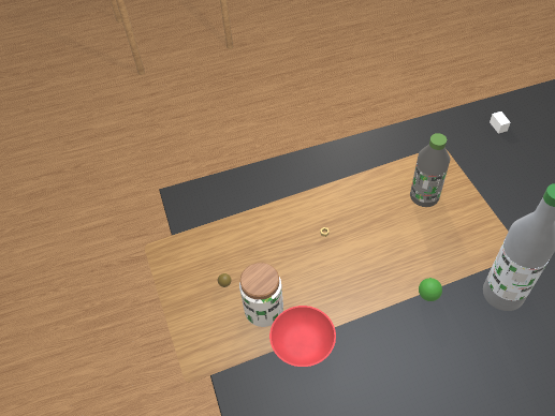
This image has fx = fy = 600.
depth of the spot at pixel [435, 159]
A) 593 mm B) 1119 mm
B) 1119 mm
What depth does the camera see the jar seen at [261, 294] at?
A) 454 mm B) 2158 mm C) 989 mm
C) 989 mm
Which is further into the scene, the spot at pixel [526, 59] or the ball seen at [429, 290]?
A) the ball seen at [429, 290] B) the spot at pixel [526, 59]
B) the spot at pixel [526, 59]
What is the depth value of the bottle seen at [525, 252]?
A) 267 mm B) 930 mm C) 498 mm
B) 930 mm
Give the 3D distance separating the bottle seen at [525, 252] and the ball seen at [429, 290].
A) 123 mm B) 193 mm
B) 193 mm
Ranking the spot at pixel [517, 229] and the spot at pixel [56, 213] by distance from the camera, which comes out farther?
A) the spot at pixel [56, 213] B) the spot at pixel [517, 229]
A) the spot at pixel [56, 213]
From this vantage point, how far off is the spot at pixel [205, 286]?
A) 2197 mm B) 1136 mm
B) 1136 mm
